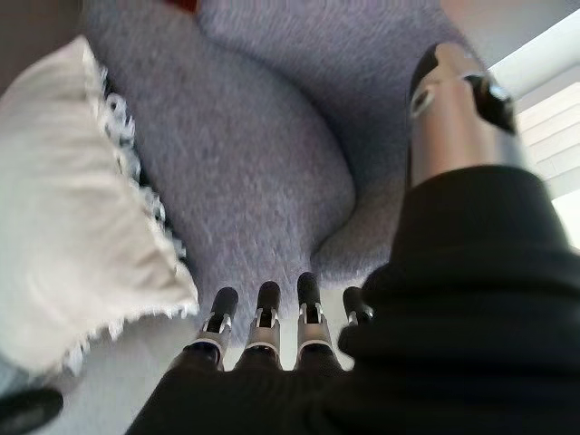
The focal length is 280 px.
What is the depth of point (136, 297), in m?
0.370
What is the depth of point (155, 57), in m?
0.443
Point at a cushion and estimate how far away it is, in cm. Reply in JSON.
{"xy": [89, 262], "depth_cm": 35.9}
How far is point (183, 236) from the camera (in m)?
0.412
